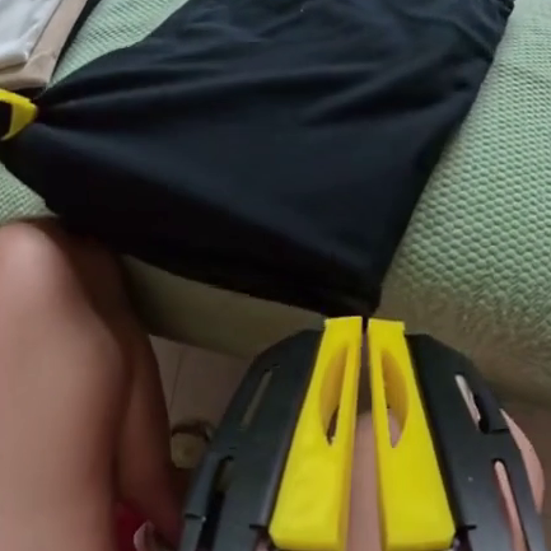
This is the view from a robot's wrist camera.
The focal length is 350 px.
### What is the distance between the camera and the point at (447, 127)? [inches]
I'd estimate 8.2 inches.

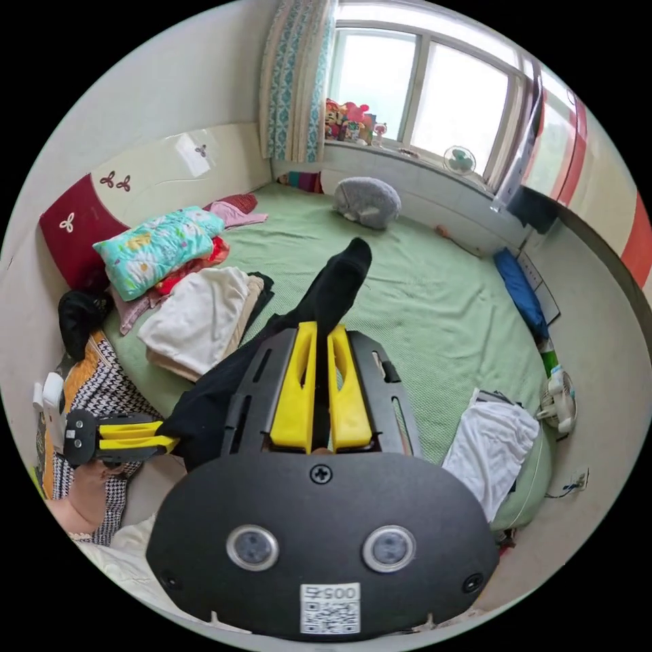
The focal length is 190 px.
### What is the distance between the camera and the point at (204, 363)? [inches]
I'd estimate 15.5 inches.

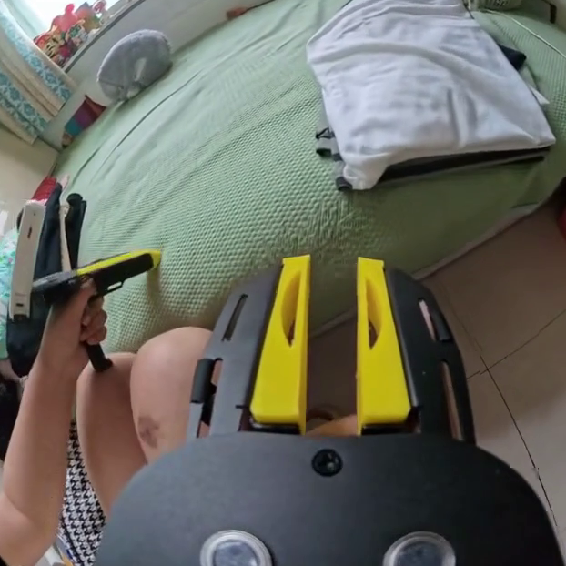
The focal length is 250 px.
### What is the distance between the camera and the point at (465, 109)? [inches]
I'd estimate 6.8 inches.

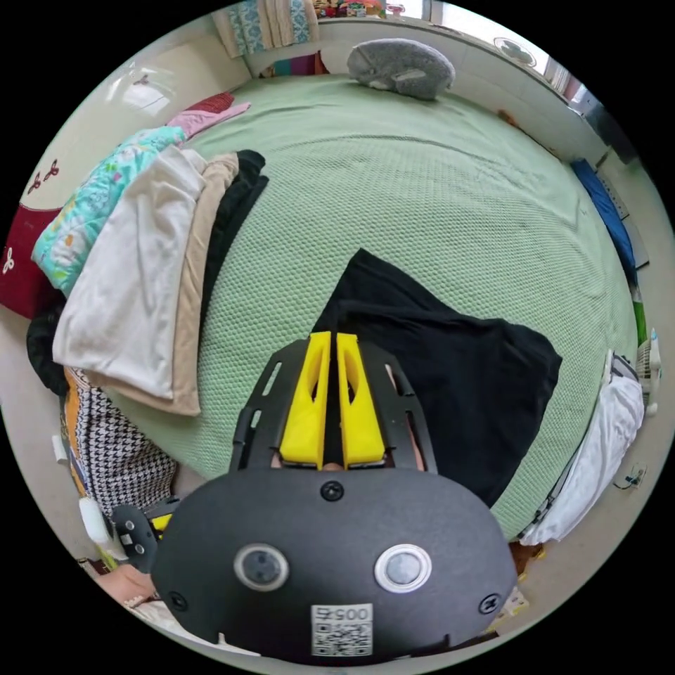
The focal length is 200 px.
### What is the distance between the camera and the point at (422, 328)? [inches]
I'd estimate 7.5 inches.

